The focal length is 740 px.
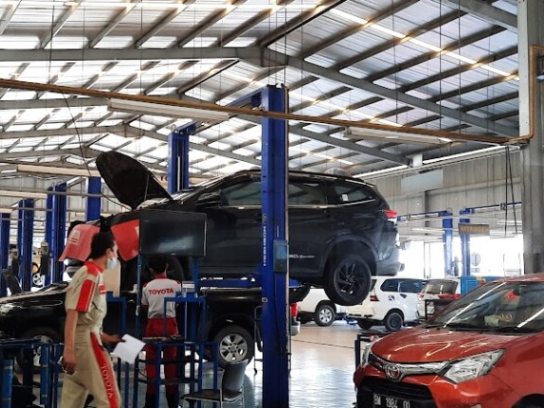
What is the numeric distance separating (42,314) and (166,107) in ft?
10.1

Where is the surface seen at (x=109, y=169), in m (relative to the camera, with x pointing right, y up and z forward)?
(-1.86, 0.40, 8.44)

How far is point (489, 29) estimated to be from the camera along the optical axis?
44.5 ft

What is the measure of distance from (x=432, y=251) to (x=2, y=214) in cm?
1626

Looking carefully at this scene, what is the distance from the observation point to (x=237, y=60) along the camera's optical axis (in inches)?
602

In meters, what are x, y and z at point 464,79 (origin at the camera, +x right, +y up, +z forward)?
(4.18, 2.70, 16.39)

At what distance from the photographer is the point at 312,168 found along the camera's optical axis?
25.3 meters

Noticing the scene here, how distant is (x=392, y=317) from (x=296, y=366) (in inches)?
300

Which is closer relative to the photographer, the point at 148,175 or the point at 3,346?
the point at 3,346

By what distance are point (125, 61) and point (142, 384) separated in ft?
23.7

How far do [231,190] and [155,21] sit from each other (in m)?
4.99

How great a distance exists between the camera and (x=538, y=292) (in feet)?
18.3

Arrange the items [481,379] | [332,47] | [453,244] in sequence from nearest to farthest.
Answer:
1. [481,379]
2. [332,47]
3. [453,244]

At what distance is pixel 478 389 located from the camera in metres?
4.69

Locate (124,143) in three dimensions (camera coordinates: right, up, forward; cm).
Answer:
(-493, 202, 2466)

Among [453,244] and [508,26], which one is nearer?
[508,26]

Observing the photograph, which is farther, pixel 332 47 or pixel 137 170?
pixel 332 47

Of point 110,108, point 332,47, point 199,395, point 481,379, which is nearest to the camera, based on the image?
point 481,379

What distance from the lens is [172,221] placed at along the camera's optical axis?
713 centimetres

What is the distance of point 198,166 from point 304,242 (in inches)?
696

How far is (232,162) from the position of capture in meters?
25.5

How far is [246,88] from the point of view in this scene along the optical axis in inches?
704

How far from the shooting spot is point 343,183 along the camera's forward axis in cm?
978
